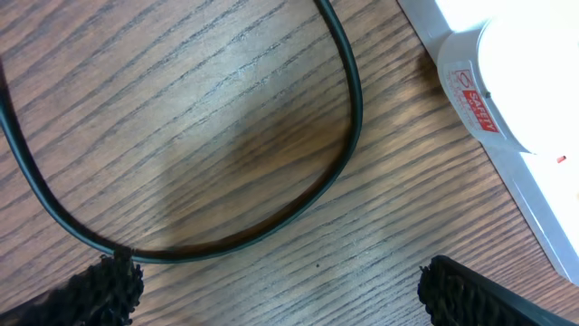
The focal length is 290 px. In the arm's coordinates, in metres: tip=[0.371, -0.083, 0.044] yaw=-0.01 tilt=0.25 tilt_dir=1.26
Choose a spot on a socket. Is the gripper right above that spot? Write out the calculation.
Socket: at (530, 100)
Where the gripper would land: (279, 213)
Gap right in the picture ~ 0.073 m
Gap up in the picture ~ 0.055 m
Picture right, in the arm's axes = (cos(yaw), sin(yaw)) = (cos(-0.01), sin(-0.01)) = (1.000, -0.010)
Picture up, in the arm's axes = (-sin(yaw), cos(yaw)) = (0.010, 1.000)
Move = gap right * picture right + gap up * picture up = 0.073 * (1.000, -0.010) + 0.055 * (0.010, 1.000) = (0.074, 0.054) m
Goal = tip + move = (0.371, -0.083) + (0.074, 0.054) = (0.445, -0.029) m
Length of the move = sqrt(0.074**2 + 0.054**2) = 0.092 m
Lined up (within 0.02 m)? 0.092 >= 0.02, so no
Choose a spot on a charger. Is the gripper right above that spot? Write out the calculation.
Charger: at (355, 108)
Where the gripper would land: (279, 213)
Gap right in the picture ~ 0.034 m
Gap up in the picture ~ 0.051 m
Picture right, in the arm's axes = (cos(yaw), sin(yaw)) = (cos(-0.01), sin(-0.01)) = (1.000, -0.010)
Picture up, in the arm's axes = (-sin(yaw), cos(yaw)) = (0.010, 1.000)
Move = gap right * picture right + gap up * picture up = 0.034 * (1.000, -0.010) + 0.051 * (0.010, 1.000) = (0.035, 0.051) m
Goal = tip + move = (0.371, -0.083) + (0.035, 0.051) = (0.406, -0.032) m
Length of the move = sqrt(0.035**2 + 0.051**2) = 0.062 m
Lined up (within 0.02 m)? 0.062 >= 0.02, so no
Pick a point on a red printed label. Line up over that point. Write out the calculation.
Red printed label: at (471, 95)
Where the gripper would land: (279, 213)
Gap right in the picture ~ 0.061 m
Gap up in the picture ~ 0.056 m
Picture right, in the arm's axes = (cos(yaw), sin(yaw)) = (cos(-0.01), sin(-0.01)) = (1.000, -0.010)
Picture up, in the arm's axes = (-sin(yaw), cos(yaw)) = (0.010, 1.000)
Move = gap right * picture right + gap up * picture up = 0.061 * (1.000, -0.010) + 0.056 * (0.010, 1.000) = (0.062, 0.055) m
Goal = tip + move = (0.371, -0.083) + (0.062, 0.055) = (0.433, -0.028) m
Length of the move = sqrt(0.062**2 + 0.055**2) = 0.083 m
Lined up before the move (within 0.02 m)? 0.083 >= 0.02, so no
